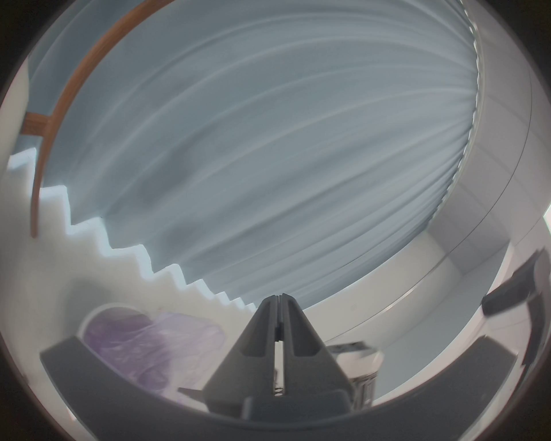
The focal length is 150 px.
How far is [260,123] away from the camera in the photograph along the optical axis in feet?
1.084

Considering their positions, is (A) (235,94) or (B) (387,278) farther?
(B) (387,278)

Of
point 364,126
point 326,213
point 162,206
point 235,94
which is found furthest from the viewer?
point 326,213

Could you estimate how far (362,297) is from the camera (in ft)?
5.830

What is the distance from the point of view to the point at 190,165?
1.082 feet

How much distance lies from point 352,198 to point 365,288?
6.162 ft

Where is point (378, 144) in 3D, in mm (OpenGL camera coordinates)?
(405, 301, -473)

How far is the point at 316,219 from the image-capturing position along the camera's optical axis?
2.074 feet

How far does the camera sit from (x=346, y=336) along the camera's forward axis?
62.24 inches

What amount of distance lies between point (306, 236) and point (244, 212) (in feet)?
1.130

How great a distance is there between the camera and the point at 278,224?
62.3 cm

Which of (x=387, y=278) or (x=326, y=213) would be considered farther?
(x=387, y=278)

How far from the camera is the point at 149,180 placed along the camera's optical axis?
1.090ft

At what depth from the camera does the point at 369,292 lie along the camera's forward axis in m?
1.777

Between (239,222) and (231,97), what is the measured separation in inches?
14.17

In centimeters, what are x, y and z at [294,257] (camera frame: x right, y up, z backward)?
(10.4, -19.6, -79.2)

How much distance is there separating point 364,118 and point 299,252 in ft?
2.178

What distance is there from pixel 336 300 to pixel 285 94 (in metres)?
2.326

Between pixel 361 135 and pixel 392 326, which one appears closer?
pixel 361 135

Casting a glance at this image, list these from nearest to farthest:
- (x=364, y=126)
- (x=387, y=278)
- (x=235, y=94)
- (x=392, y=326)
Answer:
1. (x=235, y=94)
2. (x=364, y=126)
3. (x=392, y=326)
4. (x=387, y=278)

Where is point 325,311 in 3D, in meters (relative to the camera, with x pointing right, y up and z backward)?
(0.717, -1.295, -1.868)

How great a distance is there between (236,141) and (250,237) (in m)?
0.399

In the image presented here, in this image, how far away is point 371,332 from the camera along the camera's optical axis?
1.477 metres
